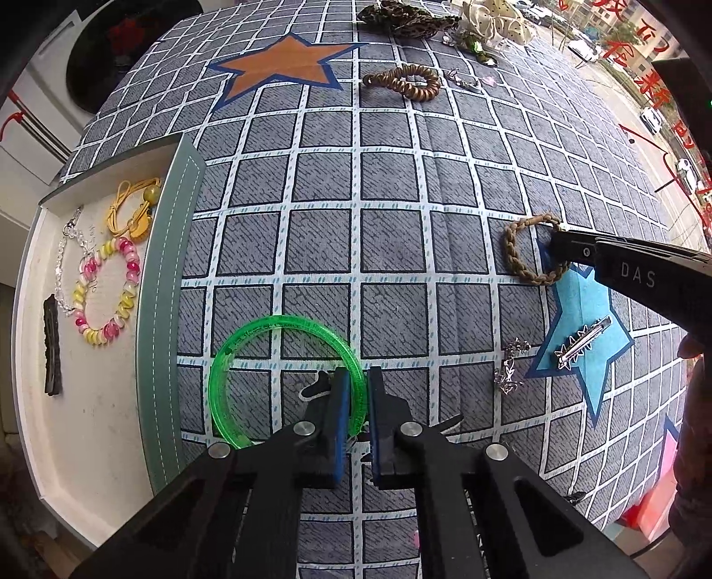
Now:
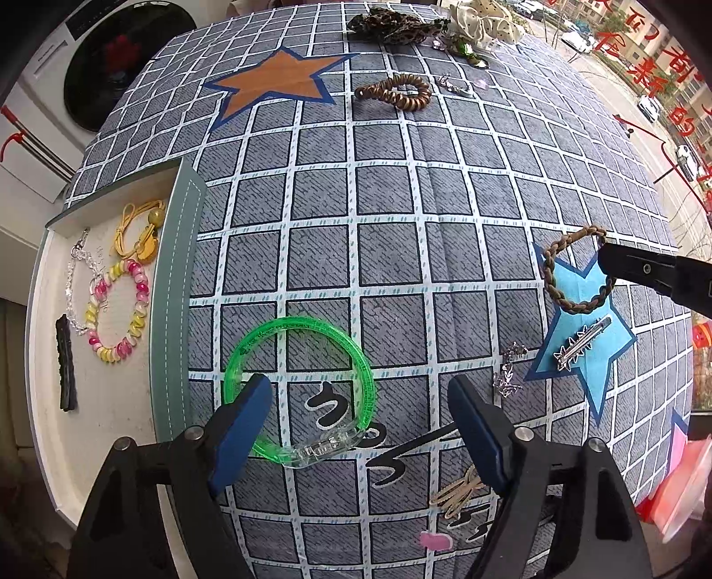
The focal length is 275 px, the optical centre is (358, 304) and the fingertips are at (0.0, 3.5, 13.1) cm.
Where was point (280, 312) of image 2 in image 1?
[276, 296]
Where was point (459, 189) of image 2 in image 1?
[465, 181]
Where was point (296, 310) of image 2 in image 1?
[293, 294]
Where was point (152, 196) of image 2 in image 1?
[149, 173]
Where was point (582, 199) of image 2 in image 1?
[586, 201]
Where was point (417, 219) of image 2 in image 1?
[422, 207]
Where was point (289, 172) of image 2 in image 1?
[292, 154]
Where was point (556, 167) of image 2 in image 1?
[561, 167]
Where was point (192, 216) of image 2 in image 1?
[188, 195]
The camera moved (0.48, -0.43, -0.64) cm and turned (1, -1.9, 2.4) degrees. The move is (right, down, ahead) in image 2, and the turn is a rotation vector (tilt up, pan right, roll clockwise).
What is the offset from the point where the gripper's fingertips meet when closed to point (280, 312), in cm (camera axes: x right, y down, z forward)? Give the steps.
In image 1: (276, 296)
Lens distortion: small
Without the rotation = (276, 296) rotated by (-1, 1.9, -2.4) degrees = (286, 304)
Shift in y = 304 − 312 = -8 px, too small to triangulate
Depth ≈ 14.5 cm
Right of the camera ≈ -4.3 cm
Down from the camera ≈ 0.5 cm
Offset = (right, down, depth) − fingertips = (-4.3, 0.5, 14.5) − (0.0, 3.5, 13.1) = (-4.3, -3.0, 1.4) cm
Between the fingers? no
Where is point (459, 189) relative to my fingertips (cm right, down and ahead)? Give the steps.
In image 1: (465, 181)
Lens distortion: too large to triangulate
Depth ≈ 16.2 cm
Right of the camera ≈ 6.7 cm
Down from the camera ≈ -7.6 cm
Offset = (right, down, depth) − fingertips = (6.7, -7.6, 16.2) − (0.0, 3.5, 13.1) = (6.7, -11.1, 3.1) cm
Between the fingers? no
